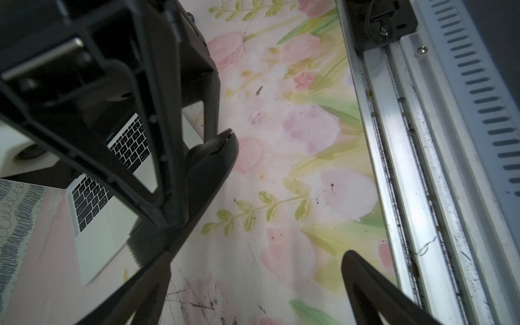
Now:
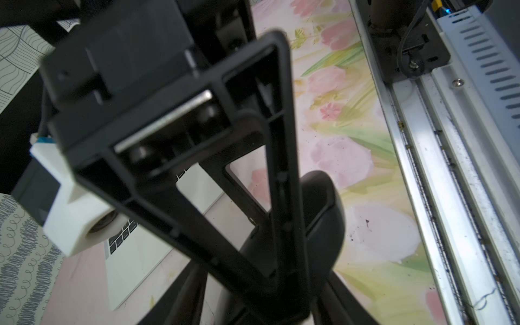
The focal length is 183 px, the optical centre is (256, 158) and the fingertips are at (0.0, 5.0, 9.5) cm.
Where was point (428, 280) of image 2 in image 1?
[382, 234]
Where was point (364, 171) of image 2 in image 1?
[332, 138]
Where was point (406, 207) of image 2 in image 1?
[368, 171]
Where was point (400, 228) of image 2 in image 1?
[361, 190]
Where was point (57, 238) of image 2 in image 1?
out of view
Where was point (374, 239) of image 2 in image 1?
[338, 200]
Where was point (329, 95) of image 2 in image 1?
[303, 64]
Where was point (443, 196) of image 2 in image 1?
[400, 159]
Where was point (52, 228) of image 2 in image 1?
out of view
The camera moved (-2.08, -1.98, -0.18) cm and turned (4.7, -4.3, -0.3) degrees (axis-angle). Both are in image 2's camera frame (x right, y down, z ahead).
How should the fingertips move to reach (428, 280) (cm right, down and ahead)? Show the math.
Match in image 1: (382, 234)
Lens distortion: small, but non-square pixels can throw off triangulation
Depth by eye: about 17.5 cm
Right of the camera: about 16.5 cm
Down from the camera: about 11.0 cm
From the fingertips = (right, down, depth) - fingertips = (16.5, 11.0, 17.5) - (0.0, 5.0, 9.5) = (16.5, 6.0, 8.0) cm
Would the fingertips close on that exact spot? no
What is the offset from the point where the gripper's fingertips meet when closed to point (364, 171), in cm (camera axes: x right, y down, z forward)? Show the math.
Match in image 1: (332, 138)
Lens distortion: small, but non-square pixels can throw off triangulation
Depth by eye: about 23.2 cm
Right of the camera = (x - centre x) * depth / focal length = (364 - 256) * 23.2 / 183 = 13.7 cm
Down from the camera = (y - centre y) * depth / focal length = (171 - 158) * 23.2 / 183 = 1.6 cm
From the fingertips = (right, down, depth) - fingertips = (13.7, 1.6, 23.2) - (0.0, 5.0, 9.5) = (13.7, -3.4, 13.7) cm
Would the fingertips close on that exact spot? no
